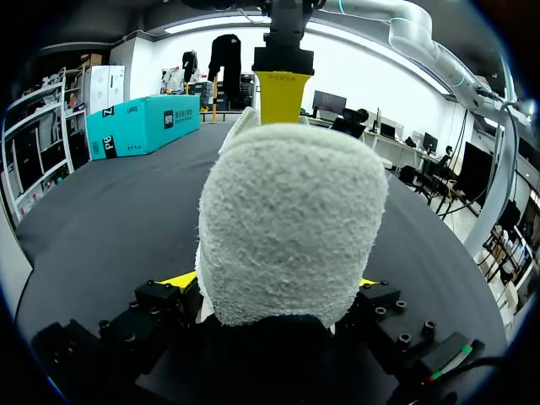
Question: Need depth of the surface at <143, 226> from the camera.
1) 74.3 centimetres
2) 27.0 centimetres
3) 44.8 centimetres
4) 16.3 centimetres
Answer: 4

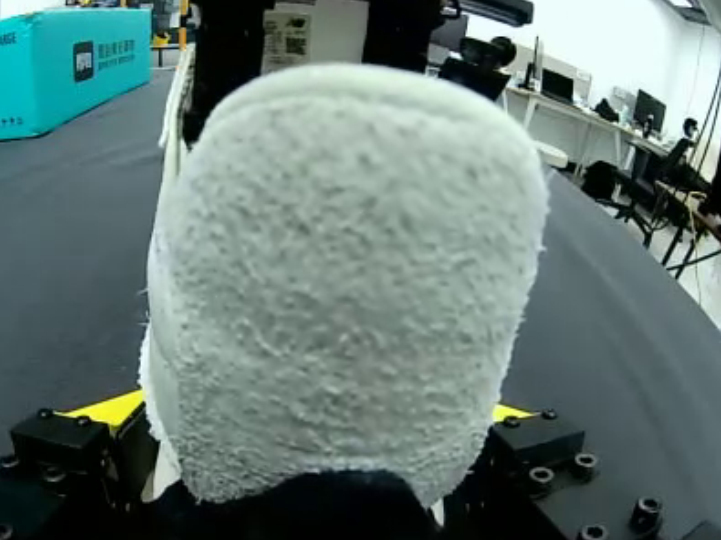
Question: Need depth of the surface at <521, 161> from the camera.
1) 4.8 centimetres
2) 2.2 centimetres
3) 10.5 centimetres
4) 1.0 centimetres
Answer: 1

